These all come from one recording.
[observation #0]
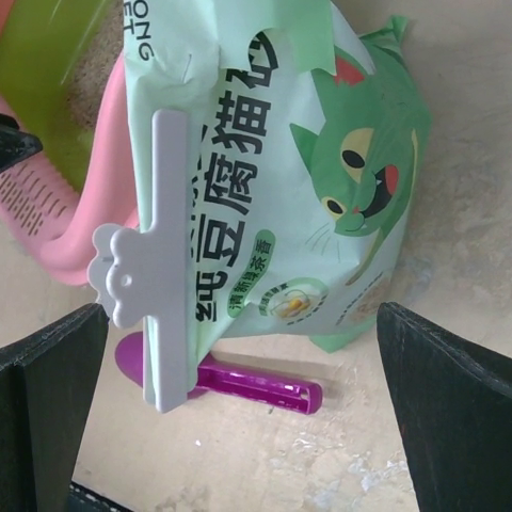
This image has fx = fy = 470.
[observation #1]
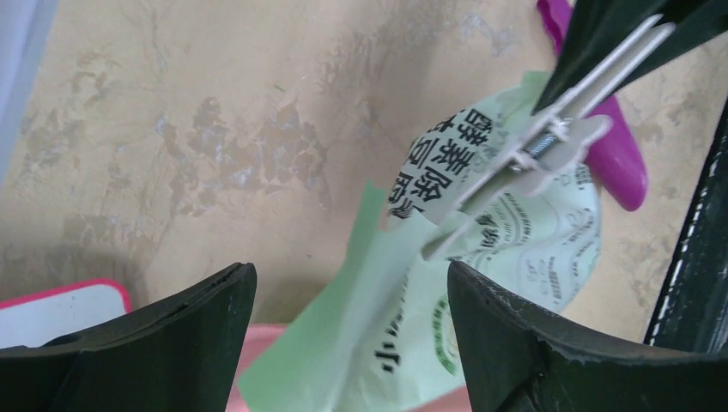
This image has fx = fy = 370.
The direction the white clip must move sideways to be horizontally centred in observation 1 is left.
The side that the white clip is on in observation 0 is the left.
